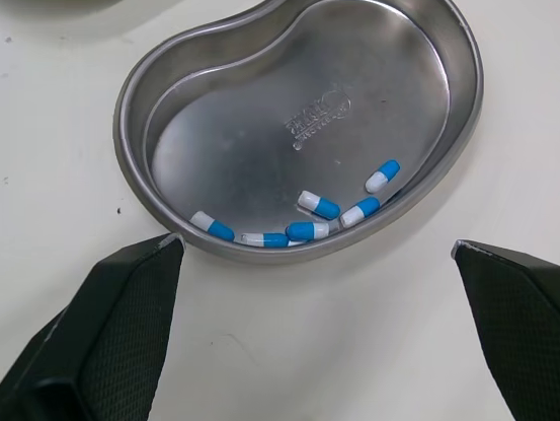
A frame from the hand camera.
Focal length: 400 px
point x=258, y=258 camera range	0.145m
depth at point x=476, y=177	0.189m
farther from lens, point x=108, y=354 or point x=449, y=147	point x=449, y=147
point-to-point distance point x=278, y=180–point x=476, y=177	0.097m
